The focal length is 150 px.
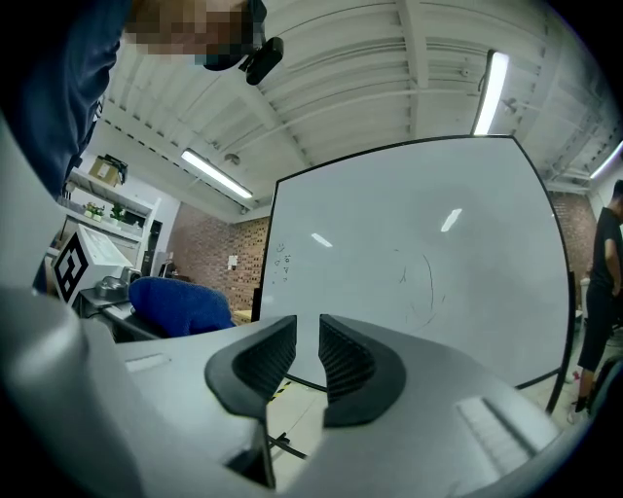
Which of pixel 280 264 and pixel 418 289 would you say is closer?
pixel 418 289

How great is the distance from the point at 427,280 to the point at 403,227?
0.565 ft

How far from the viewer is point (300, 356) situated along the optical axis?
42.9 cm

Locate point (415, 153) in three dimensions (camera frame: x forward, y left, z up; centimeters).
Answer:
(45.0, -42.4, 36.2)

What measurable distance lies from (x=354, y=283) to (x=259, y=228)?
8.400ft

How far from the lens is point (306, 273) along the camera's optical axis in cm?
51.6

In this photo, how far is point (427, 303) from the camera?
1.022 feet

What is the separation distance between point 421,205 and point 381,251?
0.663 ft

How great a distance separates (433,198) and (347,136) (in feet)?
5.100

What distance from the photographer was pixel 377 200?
47.4 cm

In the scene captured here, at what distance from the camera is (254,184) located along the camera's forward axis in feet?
7.827

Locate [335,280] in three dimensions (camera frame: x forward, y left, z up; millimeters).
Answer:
(459, -88, -114)

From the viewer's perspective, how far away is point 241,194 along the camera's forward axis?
2062 millimetres

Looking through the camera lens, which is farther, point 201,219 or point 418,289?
point 201,219

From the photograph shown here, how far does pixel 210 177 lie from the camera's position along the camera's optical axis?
2.090 m

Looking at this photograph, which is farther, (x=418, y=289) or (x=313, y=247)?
(x=313, y=247)

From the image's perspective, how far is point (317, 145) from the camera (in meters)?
1.624
